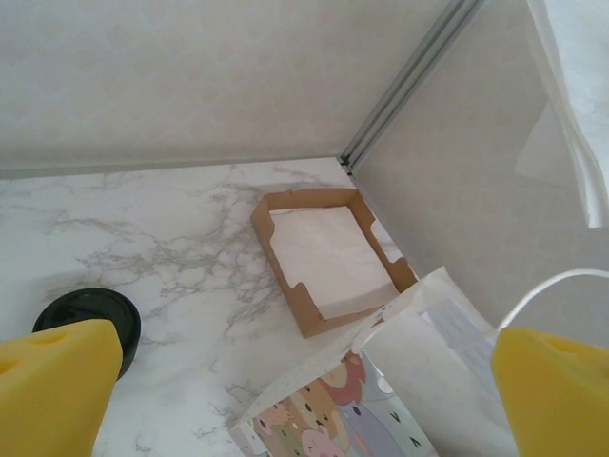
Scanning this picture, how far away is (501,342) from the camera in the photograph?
3.56 inches

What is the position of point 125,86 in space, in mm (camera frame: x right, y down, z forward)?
(-218, -172, 451)

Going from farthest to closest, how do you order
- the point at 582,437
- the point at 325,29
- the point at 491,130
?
the point at 491,130
the point at 325,29
the point at 582,437

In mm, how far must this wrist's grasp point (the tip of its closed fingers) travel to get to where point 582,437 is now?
57

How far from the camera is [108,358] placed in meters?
0.09

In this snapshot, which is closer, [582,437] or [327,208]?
[582,437]

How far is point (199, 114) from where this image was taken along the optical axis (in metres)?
0.55

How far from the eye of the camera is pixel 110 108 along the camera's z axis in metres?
0.47

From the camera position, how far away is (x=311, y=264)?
56.2 centimetres

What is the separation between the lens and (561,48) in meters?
0.25

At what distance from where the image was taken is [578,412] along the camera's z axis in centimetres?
6.6

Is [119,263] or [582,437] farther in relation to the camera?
[119,263]

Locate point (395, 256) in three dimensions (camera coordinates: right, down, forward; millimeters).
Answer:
(171, 55, 692)

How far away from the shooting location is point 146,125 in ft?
1.70

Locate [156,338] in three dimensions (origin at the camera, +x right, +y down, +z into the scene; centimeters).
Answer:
(-16.6, 12.6, 41.8)

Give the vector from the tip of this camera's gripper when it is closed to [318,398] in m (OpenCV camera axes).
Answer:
(0.009, 0.086, 0.155)

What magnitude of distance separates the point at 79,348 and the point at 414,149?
2.415ft

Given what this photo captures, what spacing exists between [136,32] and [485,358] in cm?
46.6

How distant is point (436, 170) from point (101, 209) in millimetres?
572

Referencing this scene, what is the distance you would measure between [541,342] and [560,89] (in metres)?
0.24

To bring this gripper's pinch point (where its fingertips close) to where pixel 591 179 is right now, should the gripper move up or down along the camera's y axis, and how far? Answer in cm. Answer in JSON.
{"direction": "up", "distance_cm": 6.1}

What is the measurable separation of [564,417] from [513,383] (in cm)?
1.6

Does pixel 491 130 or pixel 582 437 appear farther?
pixel 491 130

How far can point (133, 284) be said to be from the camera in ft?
1.45

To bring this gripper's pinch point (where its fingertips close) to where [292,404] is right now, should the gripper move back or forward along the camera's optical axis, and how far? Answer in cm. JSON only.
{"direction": "forward", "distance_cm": 18.4}

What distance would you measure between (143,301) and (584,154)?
0.44 meters

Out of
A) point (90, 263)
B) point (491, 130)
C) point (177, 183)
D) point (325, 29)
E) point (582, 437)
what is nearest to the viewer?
point (582, 437)
